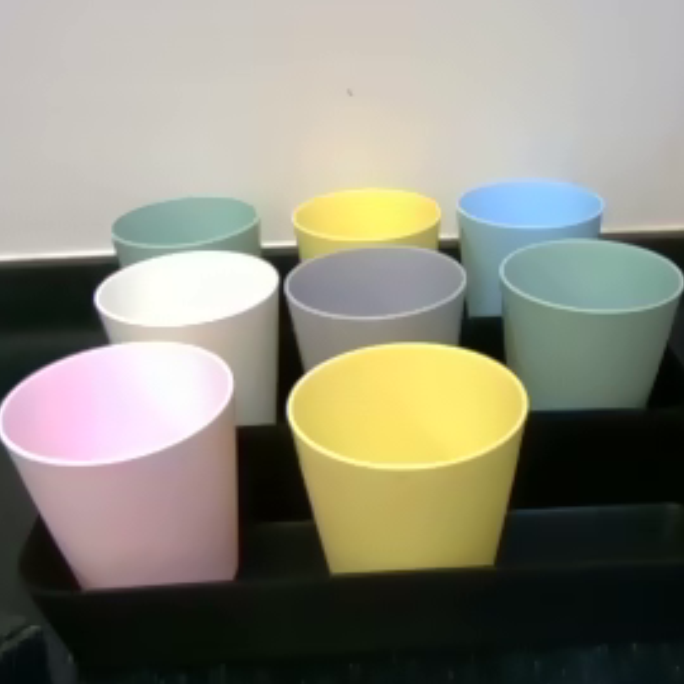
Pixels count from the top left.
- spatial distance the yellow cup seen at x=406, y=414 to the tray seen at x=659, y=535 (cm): 12.3
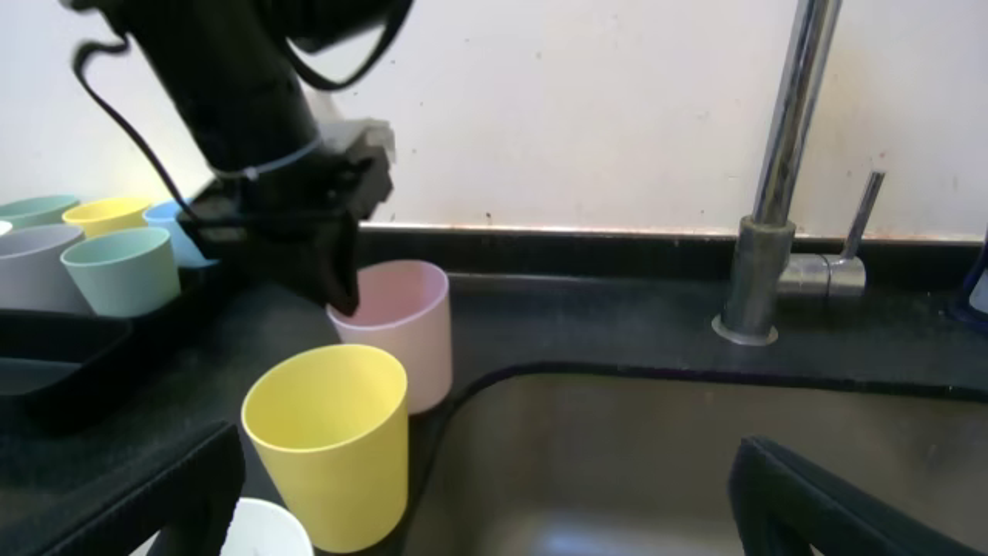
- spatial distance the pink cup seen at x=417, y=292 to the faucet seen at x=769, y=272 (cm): 26.4
